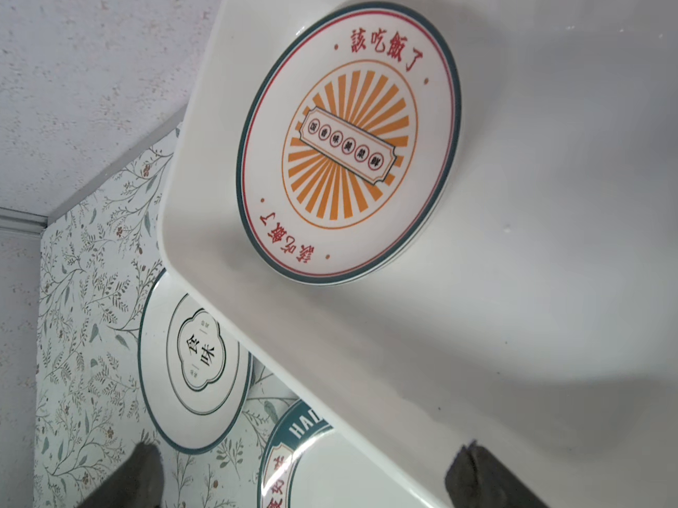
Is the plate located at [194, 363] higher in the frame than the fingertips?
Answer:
Yes
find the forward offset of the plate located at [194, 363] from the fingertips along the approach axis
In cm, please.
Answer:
21.9 centimeters
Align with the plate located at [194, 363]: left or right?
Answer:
Left
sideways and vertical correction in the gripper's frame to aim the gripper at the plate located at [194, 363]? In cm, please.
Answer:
12.6 centimeters left, then 15.4 centimeters down
